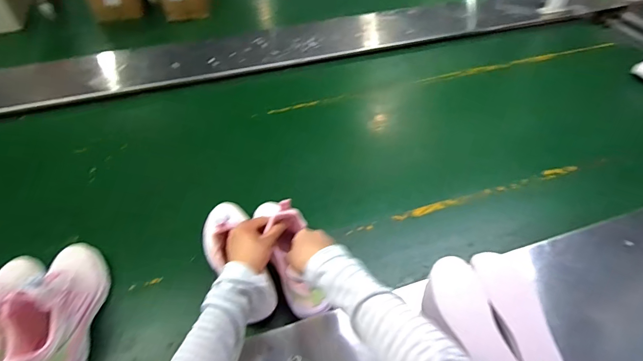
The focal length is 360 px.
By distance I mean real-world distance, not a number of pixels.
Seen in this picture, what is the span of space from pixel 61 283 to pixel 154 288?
146mm

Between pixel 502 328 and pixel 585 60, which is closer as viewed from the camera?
pixel 502 328

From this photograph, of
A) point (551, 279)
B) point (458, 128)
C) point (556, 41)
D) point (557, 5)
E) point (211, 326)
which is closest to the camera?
point (211, 326)

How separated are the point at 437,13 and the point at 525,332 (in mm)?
1278

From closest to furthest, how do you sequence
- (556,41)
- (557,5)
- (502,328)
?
1. (502,328)
2. (557,5)
3. (556,41)

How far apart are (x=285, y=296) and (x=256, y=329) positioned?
7.5cm

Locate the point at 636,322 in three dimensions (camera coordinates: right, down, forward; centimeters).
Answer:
(51.6, 23.4, 57.5)

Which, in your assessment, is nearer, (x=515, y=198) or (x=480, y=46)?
(x=515, y=198)

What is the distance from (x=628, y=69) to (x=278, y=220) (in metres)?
1.258

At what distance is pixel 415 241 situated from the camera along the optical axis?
73.0 centimetres

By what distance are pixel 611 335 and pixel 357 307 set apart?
0.472 m

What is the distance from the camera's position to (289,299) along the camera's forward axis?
60.0cm

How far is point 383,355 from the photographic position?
376 mm

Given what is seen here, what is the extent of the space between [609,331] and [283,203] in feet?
1.889

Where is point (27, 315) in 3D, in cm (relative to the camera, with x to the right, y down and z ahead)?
(-41.8, 19.3, 51.6)

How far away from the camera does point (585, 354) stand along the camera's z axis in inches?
21.60

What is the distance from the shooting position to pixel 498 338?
1.688 ft

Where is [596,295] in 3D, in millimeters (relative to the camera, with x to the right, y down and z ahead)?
(477, 201, 613)

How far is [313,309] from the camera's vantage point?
0.600m

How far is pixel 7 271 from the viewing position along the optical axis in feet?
2.098

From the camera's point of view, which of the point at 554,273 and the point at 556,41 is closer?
the point at 554,273

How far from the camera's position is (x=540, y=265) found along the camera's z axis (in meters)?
0.658

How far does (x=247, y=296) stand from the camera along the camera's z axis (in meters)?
0.513
